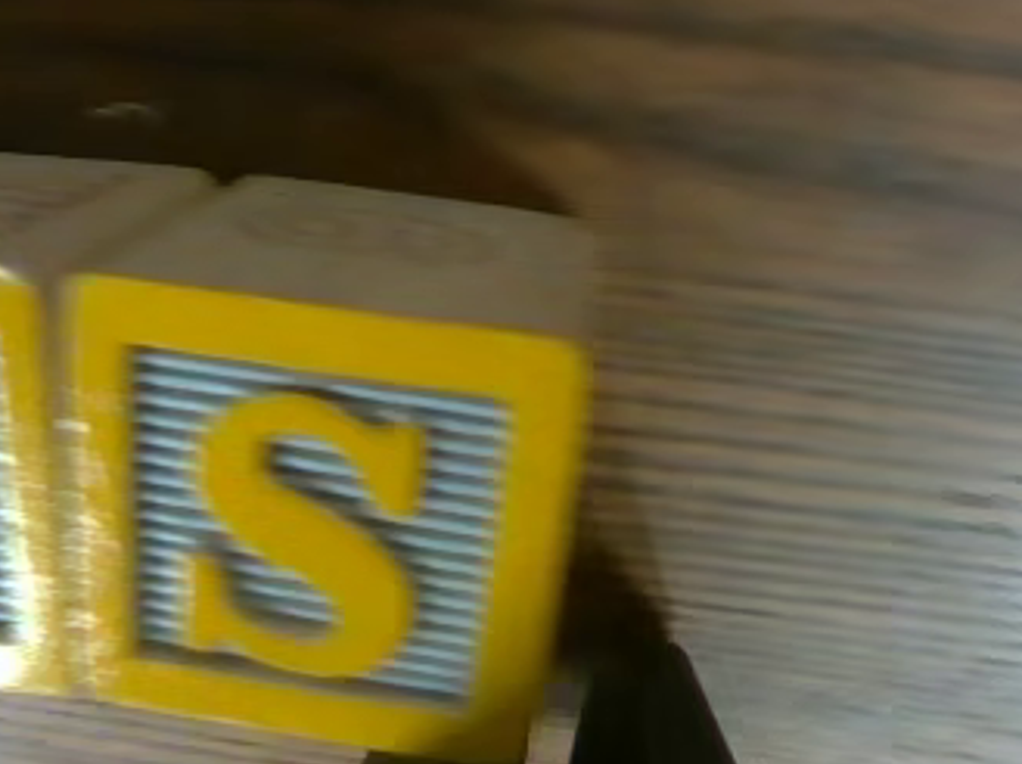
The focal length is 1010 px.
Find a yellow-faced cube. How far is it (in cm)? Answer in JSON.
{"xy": [330, 374], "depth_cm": 5.9}
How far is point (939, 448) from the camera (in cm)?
8.7
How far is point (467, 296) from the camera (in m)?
0.062
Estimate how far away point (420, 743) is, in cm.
6.7
